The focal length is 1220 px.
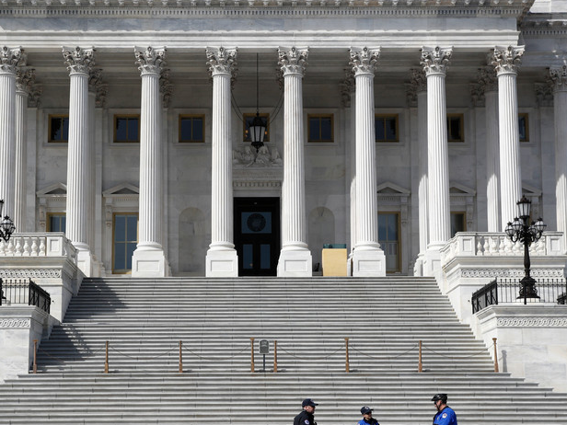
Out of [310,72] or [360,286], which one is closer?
[360,286]

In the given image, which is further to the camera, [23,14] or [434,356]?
[23,14]

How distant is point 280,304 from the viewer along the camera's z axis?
44631 millimetres

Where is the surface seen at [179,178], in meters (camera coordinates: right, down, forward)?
(-4.86, -1.58, 57.03)

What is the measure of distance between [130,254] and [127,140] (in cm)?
553

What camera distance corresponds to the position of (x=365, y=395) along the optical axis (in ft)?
115

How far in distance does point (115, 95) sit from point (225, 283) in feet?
47.1

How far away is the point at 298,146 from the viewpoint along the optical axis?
5063 cm

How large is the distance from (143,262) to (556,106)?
19.4 meters

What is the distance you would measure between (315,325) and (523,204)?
326 inches

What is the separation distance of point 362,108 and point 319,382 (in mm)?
17918

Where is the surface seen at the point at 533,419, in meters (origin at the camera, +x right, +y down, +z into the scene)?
(6.92, 5.72, 33.89)

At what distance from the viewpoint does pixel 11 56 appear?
50280mm

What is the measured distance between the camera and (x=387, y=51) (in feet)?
169

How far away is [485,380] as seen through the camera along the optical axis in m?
36.9

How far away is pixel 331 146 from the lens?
188ft

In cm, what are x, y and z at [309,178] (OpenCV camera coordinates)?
(122, -157, 5683)

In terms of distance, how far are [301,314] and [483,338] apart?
262 inches

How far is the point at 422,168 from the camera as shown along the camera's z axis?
54637 millimetres

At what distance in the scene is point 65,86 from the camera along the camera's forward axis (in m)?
56.3
